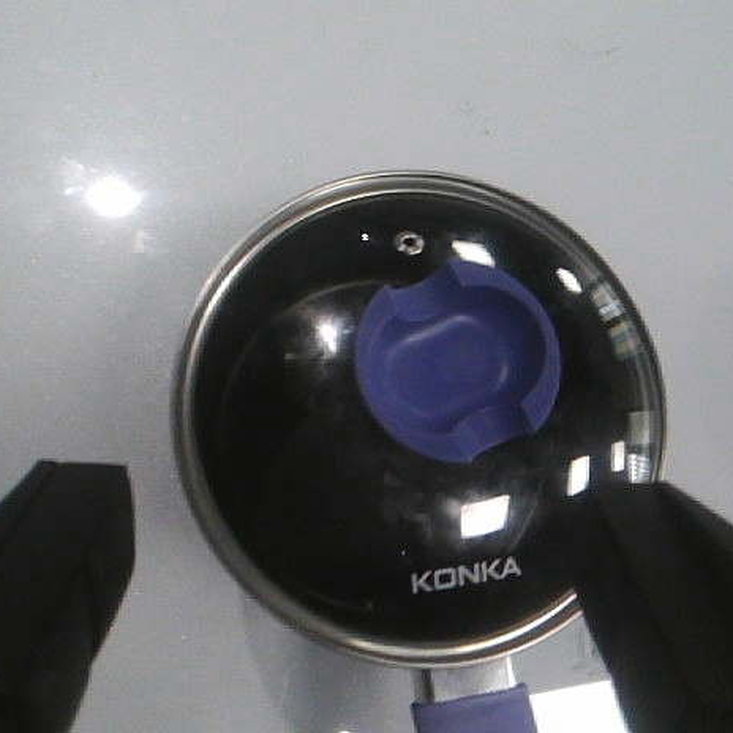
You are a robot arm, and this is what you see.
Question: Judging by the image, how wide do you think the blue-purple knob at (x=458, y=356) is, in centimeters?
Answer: 6.1 cm.

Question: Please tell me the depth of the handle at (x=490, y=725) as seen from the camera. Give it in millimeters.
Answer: 247 mm.

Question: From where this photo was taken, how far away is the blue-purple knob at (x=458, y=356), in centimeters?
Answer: 23.0 cm.

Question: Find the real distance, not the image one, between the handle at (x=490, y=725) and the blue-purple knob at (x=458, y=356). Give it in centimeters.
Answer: 11.9 cm.

